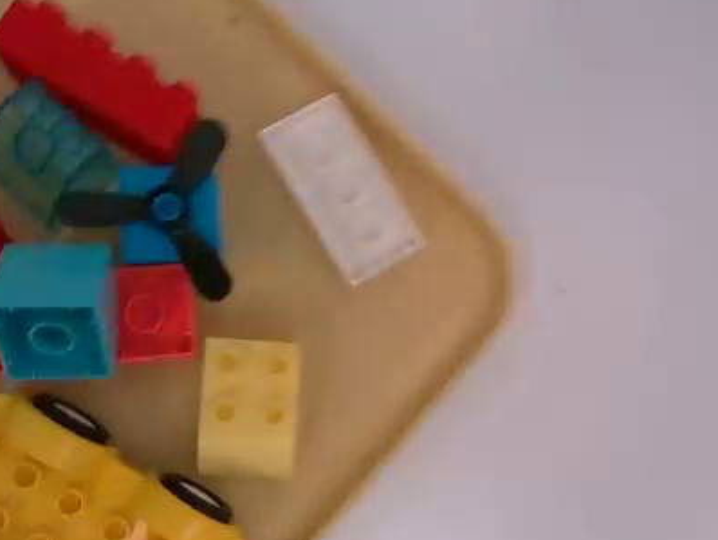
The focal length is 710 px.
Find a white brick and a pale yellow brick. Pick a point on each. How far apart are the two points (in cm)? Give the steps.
White brick: pixel (343, 192), depth ≈ 25.3 cm
Pale yellow brick: pixel (249, 409), depth ≈ 23.5 cm
Gap across the image ≈ 8.2 cm
Depth gap = 25.3 − 23.5 = 1.8 cm
Total distance = √(gap across the image² + depth gap²) = √(8.2² + 1.8²) = 8.4 cm
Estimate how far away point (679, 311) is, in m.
0.291
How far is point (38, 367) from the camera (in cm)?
21.9
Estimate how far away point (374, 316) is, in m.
0.264
